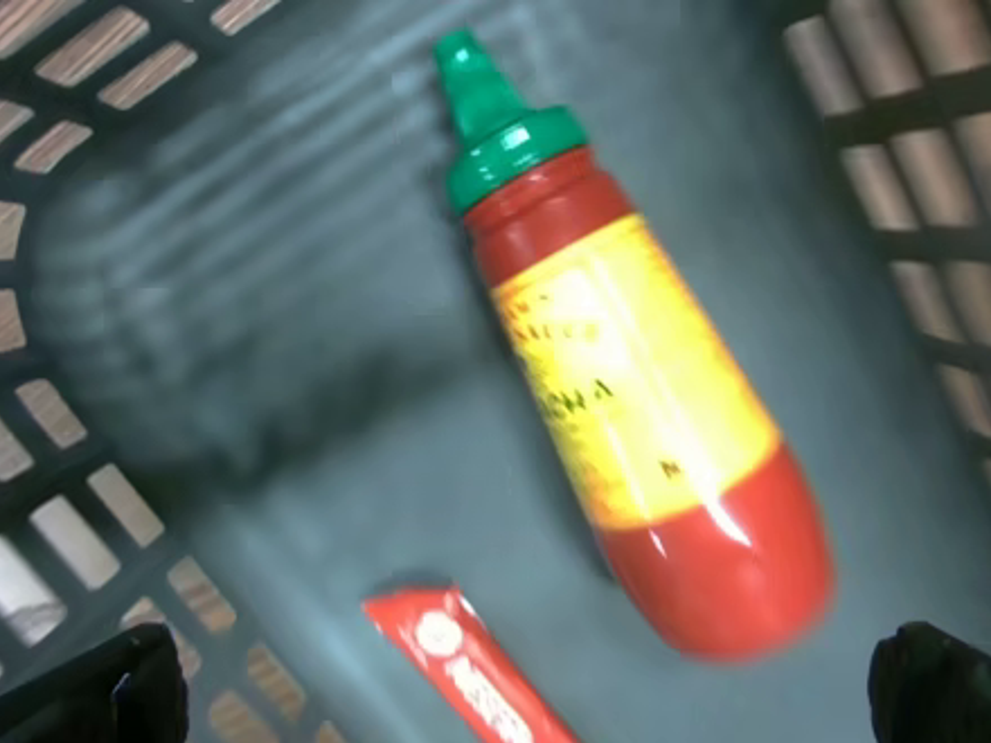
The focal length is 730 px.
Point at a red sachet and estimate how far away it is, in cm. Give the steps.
Pixel: (424, 618)
Edge pixels: (474, 728), (526, 681)
Size in pixels = sqrt((526 - 474)^2 + (728 - 681)^2) = 70 px
Real size: about 2.4 cm
Depth = focal length * real size / size in pixels = 730 * 2.4 / 70 = 25.0 cm
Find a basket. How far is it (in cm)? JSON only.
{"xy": [179, 419], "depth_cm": 23.3}
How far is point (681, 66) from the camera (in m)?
0.215
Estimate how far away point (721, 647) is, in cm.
19.8
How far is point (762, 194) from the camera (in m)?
0.225
